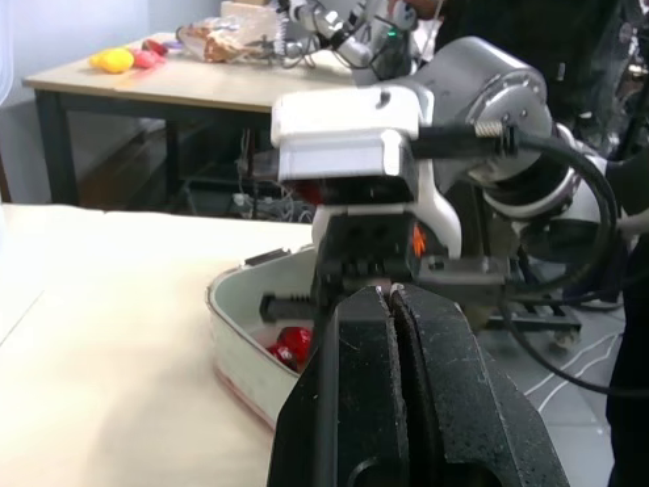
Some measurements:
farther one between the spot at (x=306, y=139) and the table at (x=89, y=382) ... the table at (x=89, y=382)
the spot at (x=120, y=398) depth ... 36 cm
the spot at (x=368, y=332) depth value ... 7 cm
